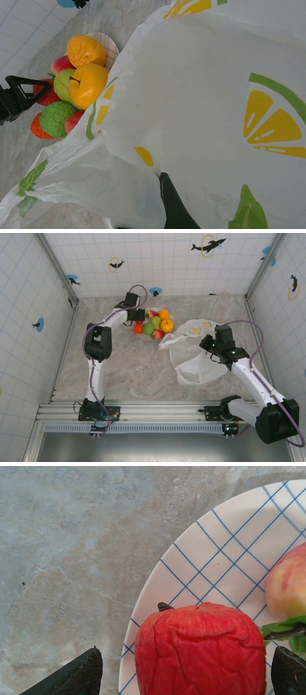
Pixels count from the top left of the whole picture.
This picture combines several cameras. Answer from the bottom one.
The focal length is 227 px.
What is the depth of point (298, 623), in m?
0.10
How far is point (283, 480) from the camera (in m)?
0.16
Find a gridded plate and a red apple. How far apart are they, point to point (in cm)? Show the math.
Gridded plate: pixel (231, 552), depth ≈ 14.3 cm
Red apple: pixel (199, 664), depth ≈ 7.8 cm
Offset in the image plane ≈ 5.3 cm
Depth offset = 14.3 − 7.8 = 6.5 cm
Distance = √(offset in the image plane² + depth offset²) = √(5.3² + 6.5²) = 8.4 cm
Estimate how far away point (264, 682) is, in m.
0.08
